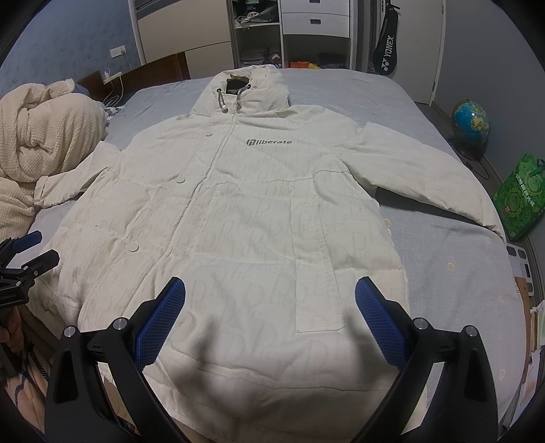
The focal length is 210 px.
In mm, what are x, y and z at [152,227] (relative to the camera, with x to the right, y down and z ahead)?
(-159, 9, 251)

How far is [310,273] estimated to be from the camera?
0.180 metres

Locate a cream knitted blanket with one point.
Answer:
(44, 143)

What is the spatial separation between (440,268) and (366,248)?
0.438 ft

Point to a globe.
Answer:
(471, 119)

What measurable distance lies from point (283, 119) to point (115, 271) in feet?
1.347

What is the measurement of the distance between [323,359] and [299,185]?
218 millimetres

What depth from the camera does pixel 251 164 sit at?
0.327 metres

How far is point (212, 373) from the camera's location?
0.117 metres

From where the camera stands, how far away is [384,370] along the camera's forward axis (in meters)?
0.104

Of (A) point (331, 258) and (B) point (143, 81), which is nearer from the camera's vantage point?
(A) point (331, 258)

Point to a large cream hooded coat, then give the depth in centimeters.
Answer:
[238,211], 25.4 centimeters

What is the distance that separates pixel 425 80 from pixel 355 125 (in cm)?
207.4

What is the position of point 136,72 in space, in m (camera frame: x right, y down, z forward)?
(-0.915, -1.013, 0.941)

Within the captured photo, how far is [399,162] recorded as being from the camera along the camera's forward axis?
0.291 meters

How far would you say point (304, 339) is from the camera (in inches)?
5.24

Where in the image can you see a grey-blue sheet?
(460, 273)

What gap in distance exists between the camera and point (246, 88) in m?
0.432

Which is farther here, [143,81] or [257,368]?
[143,81]

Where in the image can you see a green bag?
(521, 201)

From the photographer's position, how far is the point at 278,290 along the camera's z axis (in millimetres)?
171

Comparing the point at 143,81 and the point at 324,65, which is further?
the point at 324,65
